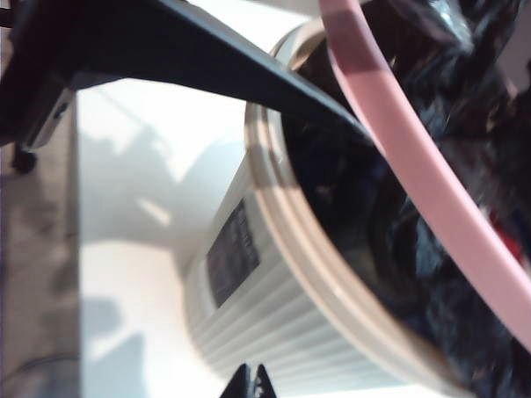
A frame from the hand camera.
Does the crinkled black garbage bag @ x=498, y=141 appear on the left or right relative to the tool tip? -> right
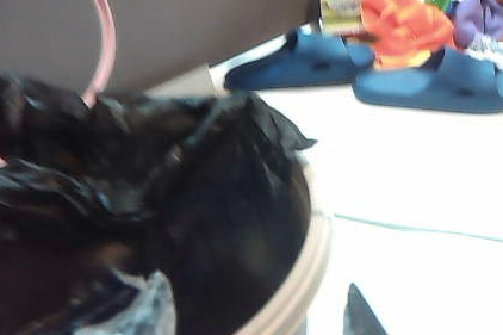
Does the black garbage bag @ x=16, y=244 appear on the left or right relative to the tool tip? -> left
